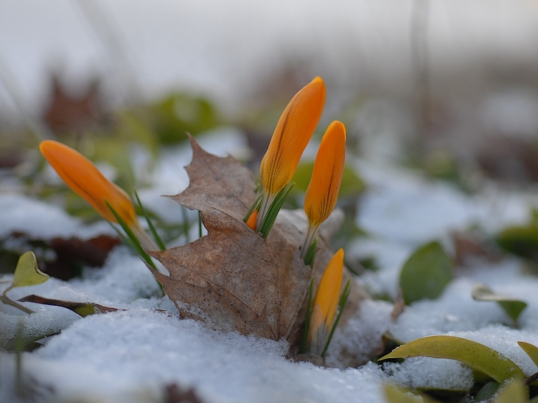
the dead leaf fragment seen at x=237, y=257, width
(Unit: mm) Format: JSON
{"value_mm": 51}
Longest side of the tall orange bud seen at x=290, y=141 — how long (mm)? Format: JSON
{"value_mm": 44}
